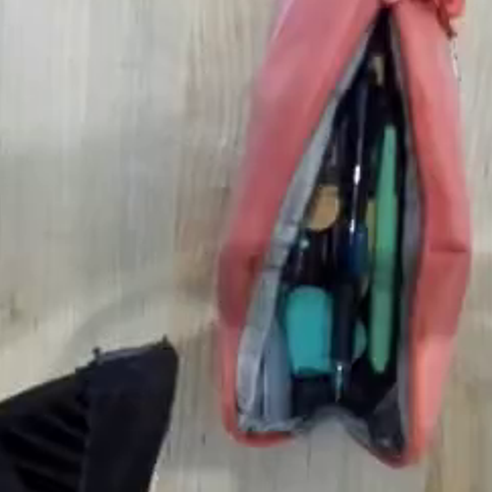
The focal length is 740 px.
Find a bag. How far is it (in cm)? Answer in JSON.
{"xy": [346, 247], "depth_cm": 33.0}
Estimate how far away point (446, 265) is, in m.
0.287
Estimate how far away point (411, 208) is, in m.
0.292
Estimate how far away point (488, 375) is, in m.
0.379
